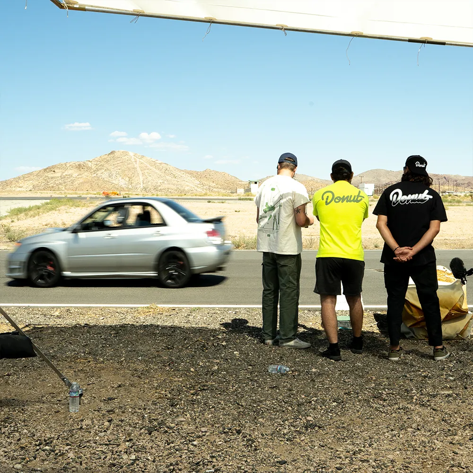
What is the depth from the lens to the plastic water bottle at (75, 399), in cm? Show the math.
Edge pixels: (75, 382), (73, 412)
Actual size across the line of sight ~ 22.2 cm
Size in the image = sqrt((75 - 73)**2 + (412 - 382)**2) = 30 px
Focal length ~ 560 px
Depth = focal length * actual size / size in the image = 560 * 22.2 / 30 = 414.4 cm
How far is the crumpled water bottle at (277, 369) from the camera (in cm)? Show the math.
Edge pixels: (267, 369), (289, 369)
Actual size across the line of sight ~ 20.1 cm
Size in the image = 289 - 267 = 22 px
Depth = focal length * actual size / size in the image = 560 * 20.1 / 22 = 511.6 cm
